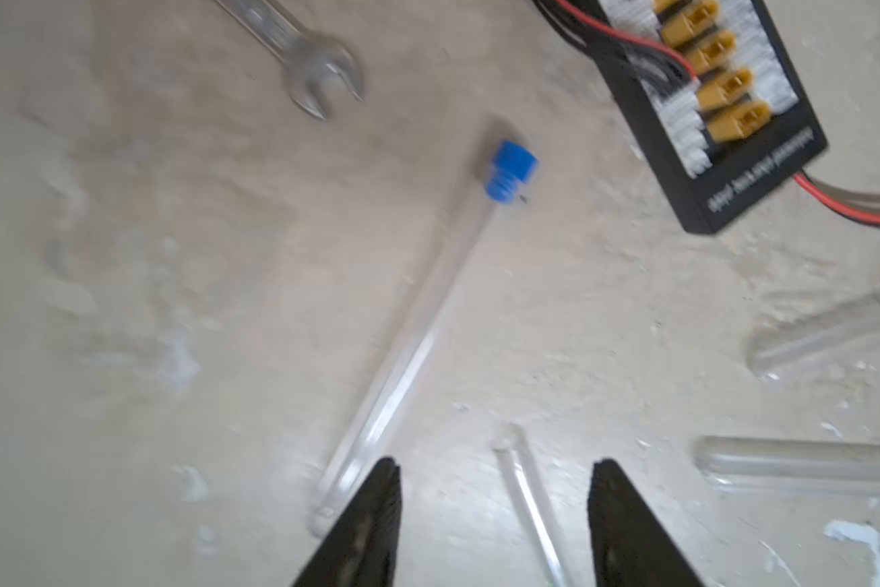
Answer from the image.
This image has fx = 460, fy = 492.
gripper to the test tube at (366, 437): go left or go right? Reply in plain English.
Left, no doubt.
what's the forward distance to the test tube at (366, 437) from the fingertips along the gripper's axis
Report lengths in metres. Reply in plain English.
Around 0.069 metres to go.
How far must you still advance to be level with the blue stopper at (515, 162) in metres? Reply in plain English.
Something like 0.113 metres.
